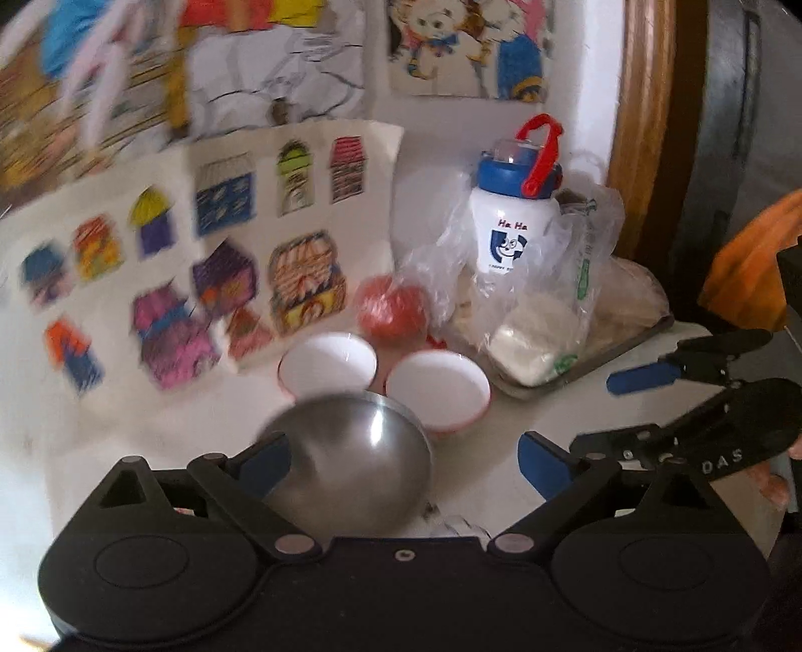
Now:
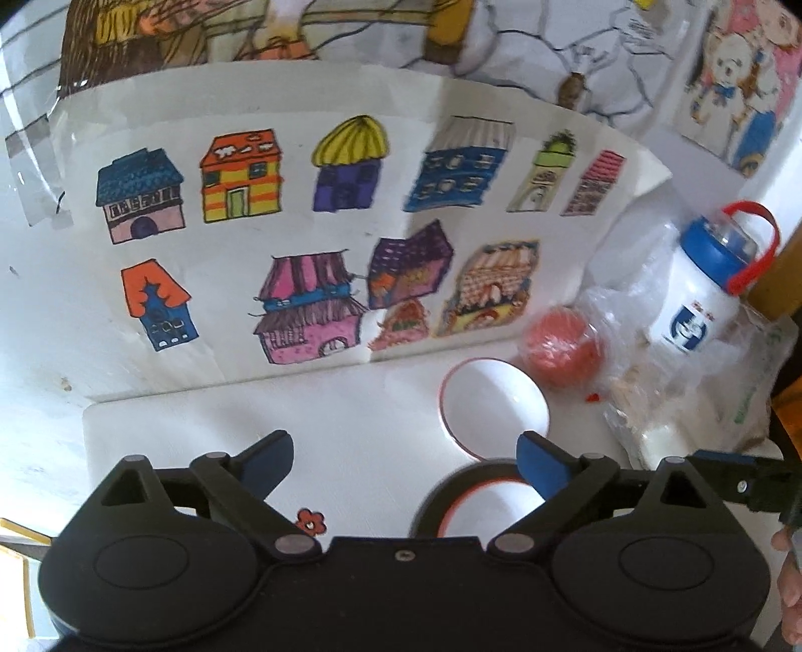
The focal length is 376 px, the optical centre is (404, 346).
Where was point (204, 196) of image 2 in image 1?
[79, 266]
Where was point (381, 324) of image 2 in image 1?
[226, 333]
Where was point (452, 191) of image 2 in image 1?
[227, 215]
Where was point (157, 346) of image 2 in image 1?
[79, 391]
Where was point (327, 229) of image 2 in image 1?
[156, 267]
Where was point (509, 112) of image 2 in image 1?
[240, 147]
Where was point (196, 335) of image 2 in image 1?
[102, 374]
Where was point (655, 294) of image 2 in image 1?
[460, 232]
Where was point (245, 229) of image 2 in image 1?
[108, 282]
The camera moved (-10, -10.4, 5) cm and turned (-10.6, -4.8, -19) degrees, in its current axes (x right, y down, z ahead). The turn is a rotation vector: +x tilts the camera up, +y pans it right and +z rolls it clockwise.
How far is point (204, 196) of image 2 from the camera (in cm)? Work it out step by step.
Match in image 1: (79, 266)
Lens distortion: too large to triangulate
Depth by eye ≈ 15.1 cm
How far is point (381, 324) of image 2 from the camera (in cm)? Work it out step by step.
Match in image 1: (226, 333)
Lens distortion: too large to triangulate
Depth by eye ≈ 27.5 cm
